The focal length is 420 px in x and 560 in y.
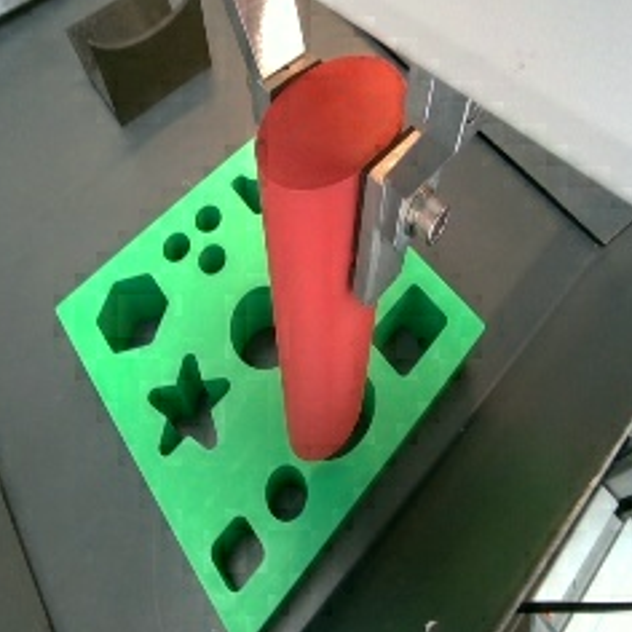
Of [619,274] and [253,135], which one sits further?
[253,135]

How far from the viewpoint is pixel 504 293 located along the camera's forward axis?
0.379 meters

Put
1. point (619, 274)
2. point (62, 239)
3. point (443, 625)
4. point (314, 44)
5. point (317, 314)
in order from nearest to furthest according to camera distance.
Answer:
1. point (317, 314)
2. point (443, 625)
3. point (619, 274)
4. point (62, 239)
5. point (314, 44)

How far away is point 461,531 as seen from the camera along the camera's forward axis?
22.2cm

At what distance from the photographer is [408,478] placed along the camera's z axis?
12.45 inches

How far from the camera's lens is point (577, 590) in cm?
31.1

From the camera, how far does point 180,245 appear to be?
0.348 meters

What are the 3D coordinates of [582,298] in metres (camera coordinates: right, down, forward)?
(0.212, -0.010, 0.338)

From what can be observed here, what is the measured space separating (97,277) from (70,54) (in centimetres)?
31.0

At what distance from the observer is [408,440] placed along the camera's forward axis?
0.318m

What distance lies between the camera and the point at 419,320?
34.1 centimetres

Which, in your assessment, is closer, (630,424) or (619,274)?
(630,424)

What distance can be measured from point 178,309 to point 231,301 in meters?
0.040

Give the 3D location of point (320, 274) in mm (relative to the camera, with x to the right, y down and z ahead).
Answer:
(1, -10, 138)

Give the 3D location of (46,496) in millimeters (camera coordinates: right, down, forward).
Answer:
(-204, 103, 308)

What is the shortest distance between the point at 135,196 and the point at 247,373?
0.721ft

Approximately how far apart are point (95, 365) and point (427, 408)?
236 millimetres

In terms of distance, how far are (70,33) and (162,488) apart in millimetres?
420

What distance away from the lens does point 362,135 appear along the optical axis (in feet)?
0.413

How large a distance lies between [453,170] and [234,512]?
329 millimetres

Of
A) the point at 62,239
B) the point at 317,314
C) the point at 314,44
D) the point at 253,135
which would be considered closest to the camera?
the point at 317,314

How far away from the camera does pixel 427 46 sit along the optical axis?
3.20 inches

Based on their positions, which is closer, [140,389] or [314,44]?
[140,389]
